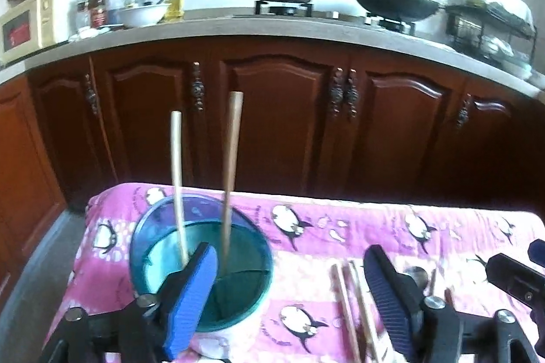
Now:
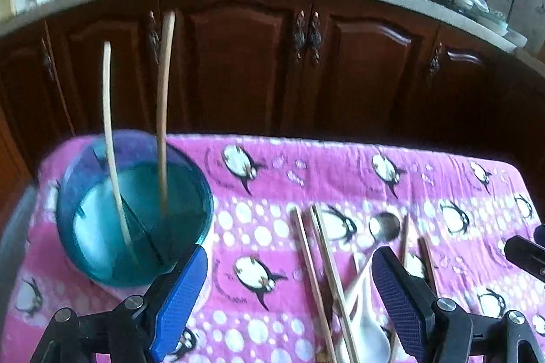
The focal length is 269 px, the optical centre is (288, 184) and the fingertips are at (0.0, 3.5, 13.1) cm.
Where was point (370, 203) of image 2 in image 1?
[403, 259]
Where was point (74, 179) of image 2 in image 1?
[145, 230]
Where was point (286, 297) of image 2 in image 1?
[326, 342]
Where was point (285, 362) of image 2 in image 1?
out of view
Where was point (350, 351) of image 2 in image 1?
out of view
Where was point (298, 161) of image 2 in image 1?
[340, 221]
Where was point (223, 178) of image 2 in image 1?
[271, 234]
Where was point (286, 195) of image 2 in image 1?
[328, 251]
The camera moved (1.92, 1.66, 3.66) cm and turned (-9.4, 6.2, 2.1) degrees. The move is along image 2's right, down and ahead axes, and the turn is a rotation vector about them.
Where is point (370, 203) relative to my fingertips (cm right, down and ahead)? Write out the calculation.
Match in image 1: (403, 259)
Lens distortion: too large to triangulate
Estimated depth ≈ 33.6 cm
Right of the camera ≈ 10.6 cm
Down from the camera ≈ 2.4 cm
From the fingertips = (right, down, depth) − fingertips = (10.6, 2.4, 33.6) − (0.0, 3.5, 13.1) = (10.6, -1.1, 20.5) cm
If I closed now, would that point be between the fingertips? no
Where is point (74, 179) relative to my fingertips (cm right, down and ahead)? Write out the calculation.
Match in image 1: (145, 230)
Lens distortion: too large to triangulate
Estimated depth ≈ 15.6 cm
Right of the camera ≈ -16.3 cm
Down from the camera ≈ -0.3 cm
From the fingertips = (right, down, depth) − fingertips = (-16.3, -0.3, 15.6) − (0.0, 3.5, 13.1) = (-16.3, -3.8, 2.5) cm
If I closed now, would that point be between the fingertips? no
